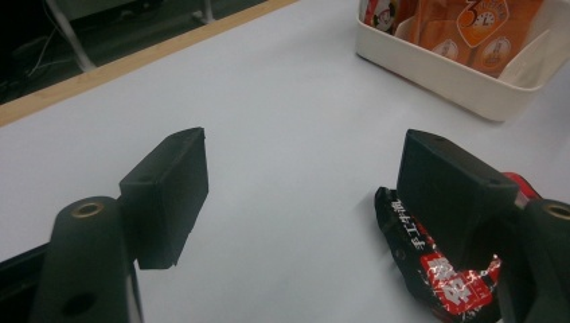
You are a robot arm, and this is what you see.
How far from the camera would you say the spot at (225, 28) is (centimeters)? Roughly 49.8 centimeters from the viewpoint.
How far from the camera would you say the spot at (300, 307) is (centimeters)? Roughly 20.5 centimeters from the viewpoint.
How far from the camera would you say the spot at (233, 37) is (centimeters)? Roughly 44.9 centimeters from the viewpoint.
